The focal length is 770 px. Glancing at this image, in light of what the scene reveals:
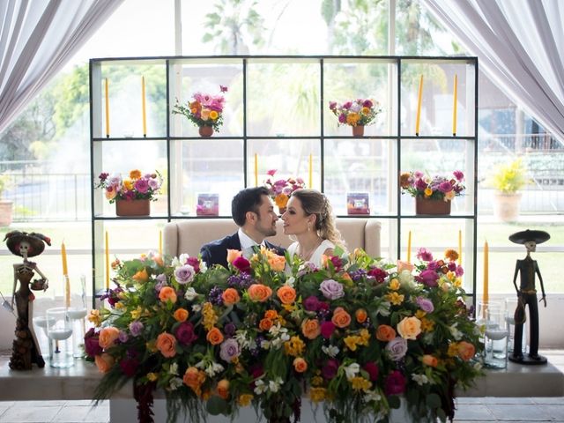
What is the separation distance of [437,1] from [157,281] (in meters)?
3.28

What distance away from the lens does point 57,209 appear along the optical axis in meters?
5.23

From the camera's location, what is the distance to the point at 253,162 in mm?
5238

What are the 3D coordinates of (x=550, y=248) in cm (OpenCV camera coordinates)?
(183, 26, 523)

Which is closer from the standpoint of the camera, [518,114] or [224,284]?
[224,284]

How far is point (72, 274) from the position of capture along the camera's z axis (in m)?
5.88

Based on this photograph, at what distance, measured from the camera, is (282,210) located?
4.46m

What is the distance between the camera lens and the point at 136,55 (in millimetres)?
5066

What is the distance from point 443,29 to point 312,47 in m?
0.87

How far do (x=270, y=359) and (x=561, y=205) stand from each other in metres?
3.88

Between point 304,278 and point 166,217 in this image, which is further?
point 166,217

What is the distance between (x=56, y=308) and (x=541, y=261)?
15.0ft

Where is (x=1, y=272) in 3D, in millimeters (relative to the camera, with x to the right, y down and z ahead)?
(-2076, 453, 5660)

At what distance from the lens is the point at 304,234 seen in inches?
148

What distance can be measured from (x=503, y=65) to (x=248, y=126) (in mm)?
1665

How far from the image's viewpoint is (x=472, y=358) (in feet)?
7.00

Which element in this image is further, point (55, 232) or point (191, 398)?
point (55, 232)

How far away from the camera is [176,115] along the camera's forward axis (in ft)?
16.6

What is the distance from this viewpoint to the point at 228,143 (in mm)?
5078

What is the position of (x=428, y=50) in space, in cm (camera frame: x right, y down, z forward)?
(97, -106, 505)

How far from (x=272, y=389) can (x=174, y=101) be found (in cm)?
344
